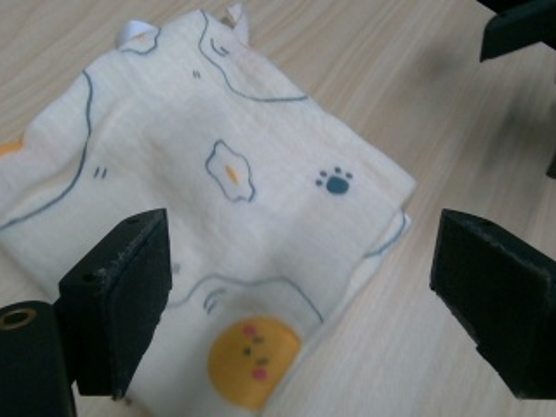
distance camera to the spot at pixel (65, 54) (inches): 7.6
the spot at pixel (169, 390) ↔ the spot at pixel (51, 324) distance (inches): 3.4
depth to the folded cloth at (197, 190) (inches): 6.2
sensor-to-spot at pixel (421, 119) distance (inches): 9.1
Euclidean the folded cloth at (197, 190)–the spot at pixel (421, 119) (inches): 5.9
